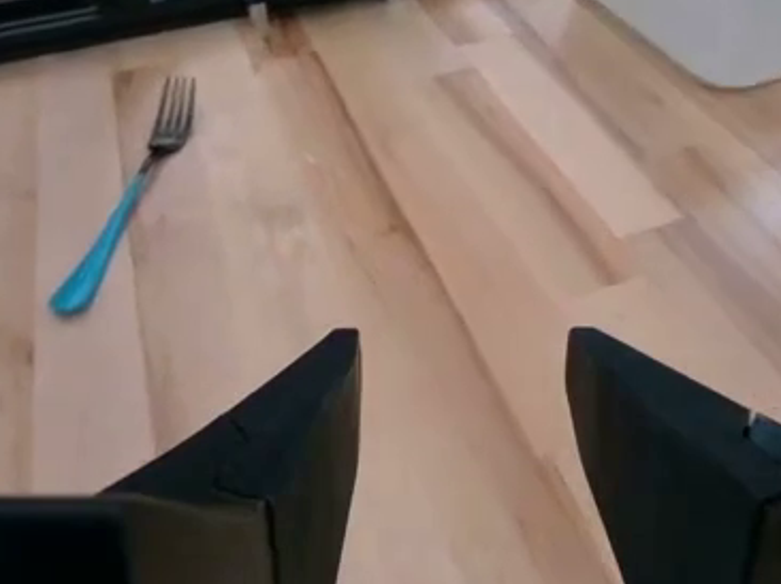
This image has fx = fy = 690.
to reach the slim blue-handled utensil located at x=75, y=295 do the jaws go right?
no
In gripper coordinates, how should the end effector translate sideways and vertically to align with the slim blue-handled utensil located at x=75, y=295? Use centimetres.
Aligning the claw with the slim blue-handled utensil located at x=75, y=295 in the gripper frame takes 16.7cm to the left and 8.5cm down.
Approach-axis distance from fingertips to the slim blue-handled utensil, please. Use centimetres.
To be level with the slim blue-handled utensil, the gripper must still advance 19.8cm.
